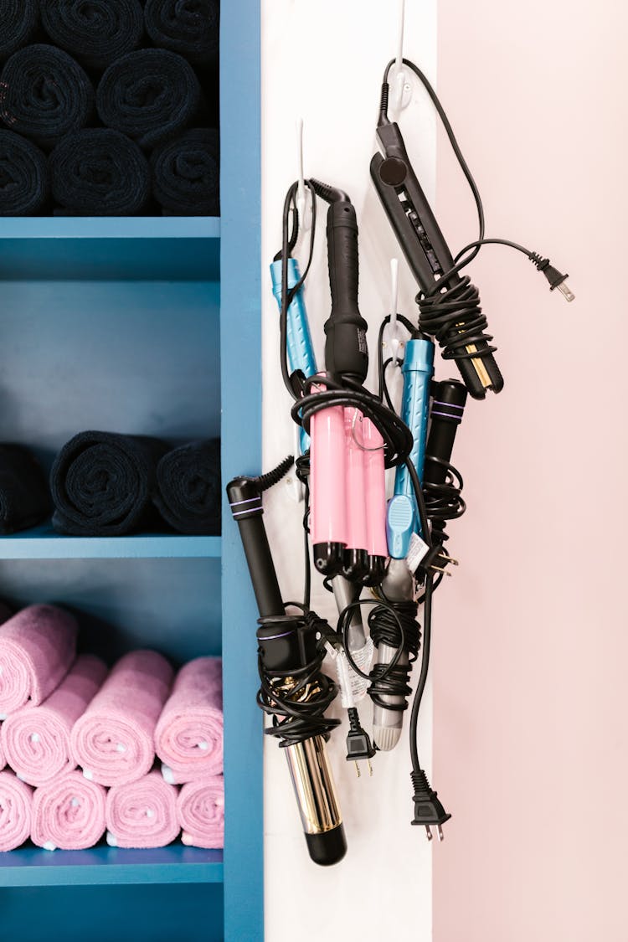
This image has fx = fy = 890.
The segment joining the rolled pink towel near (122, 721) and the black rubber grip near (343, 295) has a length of 461 mm.
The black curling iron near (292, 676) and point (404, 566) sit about 140 mm from each other.
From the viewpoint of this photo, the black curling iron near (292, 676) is 785 mm away.
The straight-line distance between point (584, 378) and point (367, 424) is 466 mm.
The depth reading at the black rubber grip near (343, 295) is 762 mm.
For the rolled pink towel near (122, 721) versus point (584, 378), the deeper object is point (584, 378).
